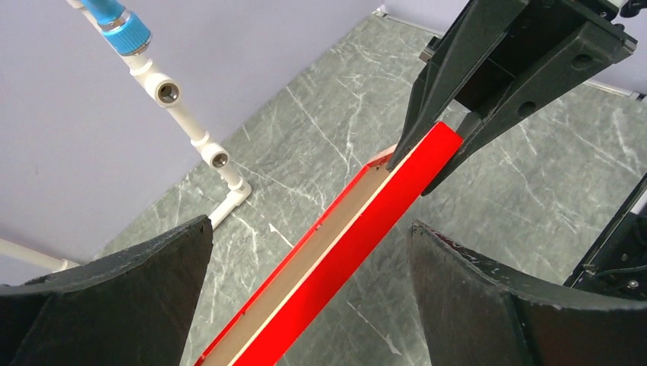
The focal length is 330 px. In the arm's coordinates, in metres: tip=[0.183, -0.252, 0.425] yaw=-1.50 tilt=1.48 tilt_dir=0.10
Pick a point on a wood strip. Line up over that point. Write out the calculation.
Wood strip: at (338, 243)
Going straight down, the gripper lands at: (335, 265)
Error right in the picture ≈ 0.004 m
Error up in the picture ≈ 0.011 m
Picture right, in the arm's axes = (cos(yaw), sin(yaw)) = (cos(-1.50), sin(-1.50)) = (0.071, -0.997)
Picture up, in the arm's axes = (-sin(yaw), cos(yaw)) = (0.997, 0.071)
Move = error right * picture right + error up * picture up = 0.004 * (0.071, -0.997) + 0.011 * (0.997, 0.071) = (0.011, -0.003) m
Target = tip + move = (0.183, -0.252) + (0.011, -0.003) = (0.194, -0.255) m
Length of the move = sqrt(0.011^2 + (-0.003)^2) = 0.011 m
Lined up before the move (within 0.02 m)? 0.011 < 0.02, so yes
